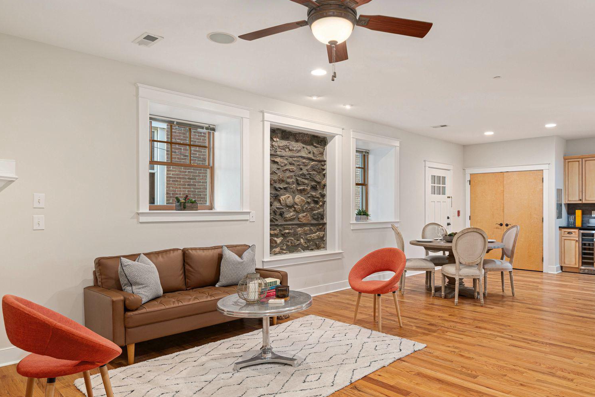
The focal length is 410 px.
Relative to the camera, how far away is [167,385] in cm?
292

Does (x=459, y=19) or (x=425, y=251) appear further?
(x=425, y=251)

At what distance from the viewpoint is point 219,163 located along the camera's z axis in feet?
17.4

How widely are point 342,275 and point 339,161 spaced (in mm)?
1748

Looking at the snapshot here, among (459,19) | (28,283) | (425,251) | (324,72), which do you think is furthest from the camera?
(425,251)

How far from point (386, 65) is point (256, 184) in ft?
6.96

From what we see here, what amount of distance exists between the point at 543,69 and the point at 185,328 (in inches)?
168

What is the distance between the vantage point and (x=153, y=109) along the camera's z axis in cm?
467

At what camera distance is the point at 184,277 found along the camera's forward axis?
4234 mm

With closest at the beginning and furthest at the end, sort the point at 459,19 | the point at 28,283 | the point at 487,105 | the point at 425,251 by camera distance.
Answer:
the point at 459,19, the point at 28,283, the point at 487,105, the point at 425,251

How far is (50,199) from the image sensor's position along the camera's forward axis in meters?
3.74

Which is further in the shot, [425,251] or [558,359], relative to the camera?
[425,251]

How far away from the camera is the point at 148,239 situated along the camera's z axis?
4.30 m

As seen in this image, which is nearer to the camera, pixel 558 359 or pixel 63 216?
pixel 558 359

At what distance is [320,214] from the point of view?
6275mm

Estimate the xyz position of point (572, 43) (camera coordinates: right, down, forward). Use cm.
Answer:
(236, -132, 337)

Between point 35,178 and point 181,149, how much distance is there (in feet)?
5.60

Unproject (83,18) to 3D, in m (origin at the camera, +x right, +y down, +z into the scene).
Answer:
(-1.58, -1.33, 3.26)

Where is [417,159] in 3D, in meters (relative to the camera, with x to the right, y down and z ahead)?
(2.29, -0.73, 7.64)

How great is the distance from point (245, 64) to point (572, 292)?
18.2 feet

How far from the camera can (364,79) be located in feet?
14.8

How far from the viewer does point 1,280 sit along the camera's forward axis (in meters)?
3.50

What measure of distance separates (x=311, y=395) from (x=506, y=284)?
5067 millimetres
